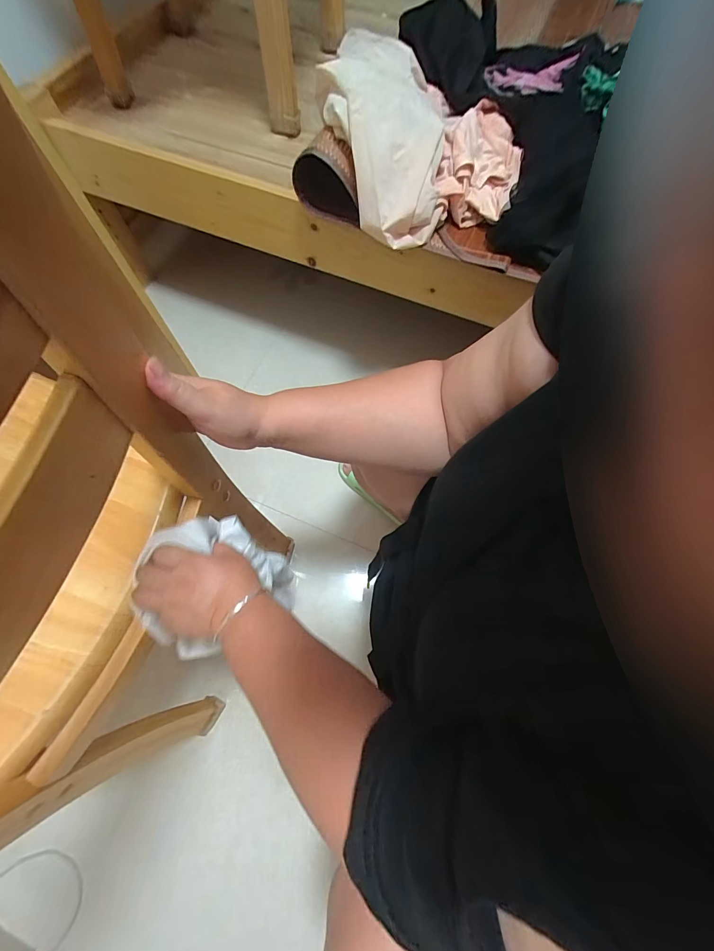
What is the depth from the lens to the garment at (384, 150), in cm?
58.8
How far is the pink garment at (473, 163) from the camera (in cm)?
61.7
